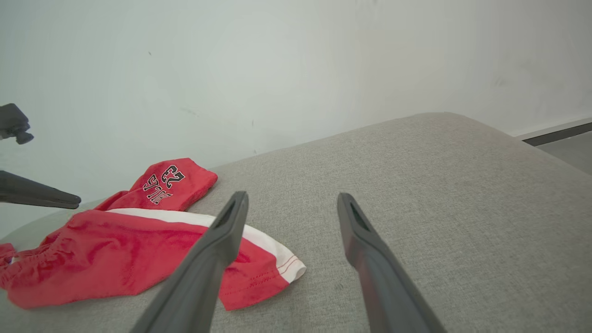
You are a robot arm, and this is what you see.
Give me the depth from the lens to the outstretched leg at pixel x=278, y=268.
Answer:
Close to 0.180 m.
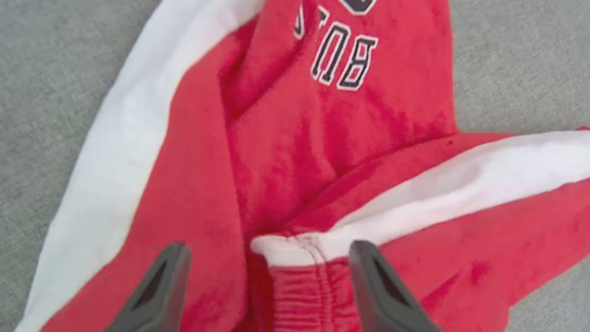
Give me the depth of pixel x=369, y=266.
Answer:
Close to 0.090 m.
